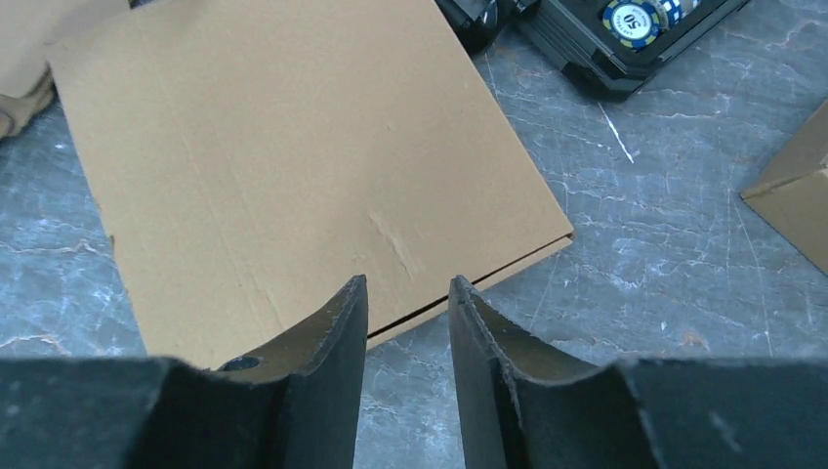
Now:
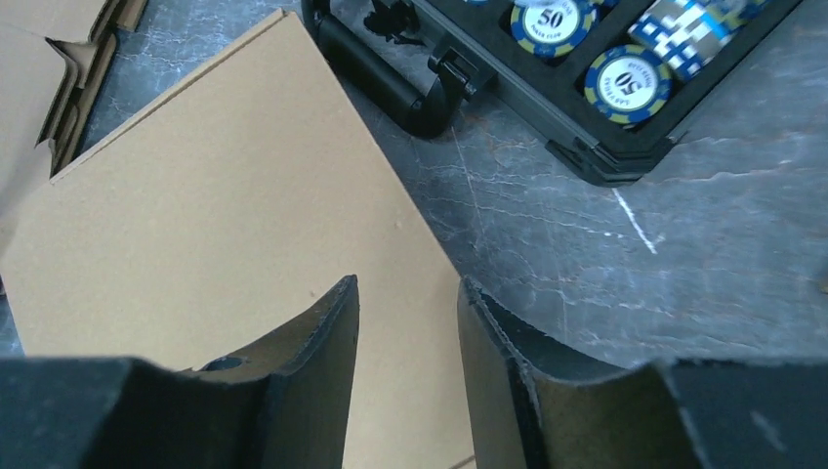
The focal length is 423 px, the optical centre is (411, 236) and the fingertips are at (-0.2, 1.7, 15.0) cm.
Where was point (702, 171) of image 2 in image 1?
[666, 111]
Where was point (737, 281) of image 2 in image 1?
[688, 188]
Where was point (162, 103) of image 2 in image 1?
out of view
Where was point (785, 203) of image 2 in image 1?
[719, 139]
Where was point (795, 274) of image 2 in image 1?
[725, 186]
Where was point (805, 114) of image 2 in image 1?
[730, 84]
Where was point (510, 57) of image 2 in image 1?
out of view
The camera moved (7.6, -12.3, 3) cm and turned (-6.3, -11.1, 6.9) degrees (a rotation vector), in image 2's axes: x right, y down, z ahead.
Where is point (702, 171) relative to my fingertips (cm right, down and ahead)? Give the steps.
In image 1: (666, 111)
Lens distortion: small
Corrected for the turn = (666, 111) rotated by (6.3, 11.1, -6.9) degrees = (786, -8)
Shift in y = -8 - 171 = -179 px
Pixels from centre = -8 - 236 = -244 px
Depth = (focal length * move down - pixels from centre * move ahead) / shift = (423 * (-12.3) - (-244) * 3) / (-179) = (-5202.9 - (-732)) / (-179) = -4470.9 / (-179) = 25.0 cm
Right of the camera ≈ 17.4 cm
Down from the camera ≈ -3.9 cm
From the fingertips = (right, down, depth) - fingertips = (17.4, -3.9, 25.0) - (-0.2, 1.7, 15.0) = (17.6, -5.6, 10.0) cm
Would closing now pinch that exact spot? no
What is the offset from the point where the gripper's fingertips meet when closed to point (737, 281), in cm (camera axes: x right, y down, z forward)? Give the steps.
In image 1: (688, 188)
Lens distortion: small
Corrected for the turn = (688, 188) rotated by (6.3, 11.1, -6.9) degrees = (821, 82)
Shift in y = 82 - 281 = -199 px
Pixels from centre = 82 - 236 = -154 px
Depth = (focal length * move down - pixels from centre * move ahead) / shift = (423 * (-12.3) - (-154) * 3) / (-199) = (-5202.9 - (-462)) / (-199) = -4740.9 / (-199) = 23.8 cm
Right of the camera ≈ 18.5 cm
Down from the camera ≈ 2.6 cm
From the fingertips = (right, down, depth) - fingertips = (18.5, 2.6, 23.8) - (-0.2, 1.7, 15.0) = (18.7, 0.9, 8.8) cm
Would closing now pinch that exact spot? no
